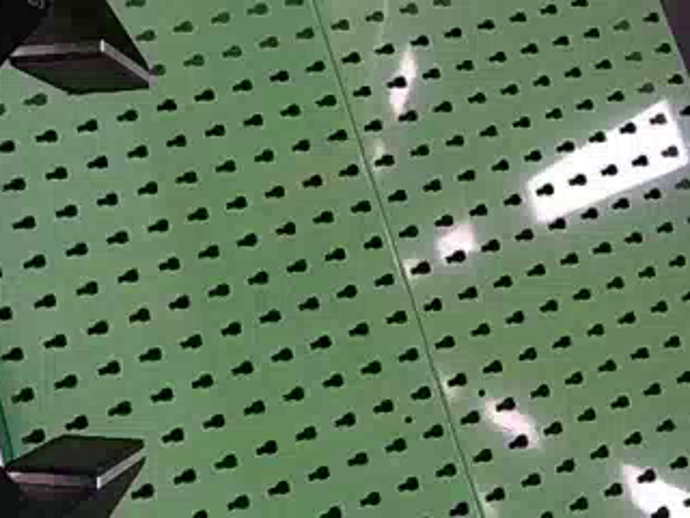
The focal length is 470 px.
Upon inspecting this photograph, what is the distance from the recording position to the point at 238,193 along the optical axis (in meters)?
0.606

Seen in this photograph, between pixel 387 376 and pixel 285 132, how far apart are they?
34.3 cm

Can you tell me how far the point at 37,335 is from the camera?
1.892 ft

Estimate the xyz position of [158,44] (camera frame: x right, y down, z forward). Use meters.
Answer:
(-0.244, -0.283, 0.626)

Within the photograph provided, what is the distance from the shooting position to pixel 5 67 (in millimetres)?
611

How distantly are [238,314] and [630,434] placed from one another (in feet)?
1.772

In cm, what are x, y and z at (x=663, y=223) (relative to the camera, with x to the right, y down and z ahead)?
(45.1, -5.1, 63.1)

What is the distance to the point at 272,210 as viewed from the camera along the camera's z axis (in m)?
0.607

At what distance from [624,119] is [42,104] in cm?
79.7

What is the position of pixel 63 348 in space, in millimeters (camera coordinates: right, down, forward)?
(-337, 108, 576)

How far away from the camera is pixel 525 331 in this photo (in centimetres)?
60.3

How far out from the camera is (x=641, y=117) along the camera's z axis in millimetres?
648

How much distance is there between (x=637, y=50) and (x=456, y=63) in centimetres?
27.9

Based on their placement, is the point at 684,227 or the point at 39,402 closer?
the point at 39,402

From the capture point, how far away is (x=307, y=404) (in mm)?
580

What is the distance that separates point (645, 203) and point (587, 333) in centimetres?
20.4

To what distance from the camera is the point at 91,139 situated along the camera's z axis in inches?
23.89

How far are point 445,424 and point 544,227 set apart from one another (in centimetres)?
29.4

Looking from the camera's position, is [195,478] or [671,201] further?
[671,201]

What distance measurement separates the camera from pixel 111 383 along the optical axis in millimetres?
574
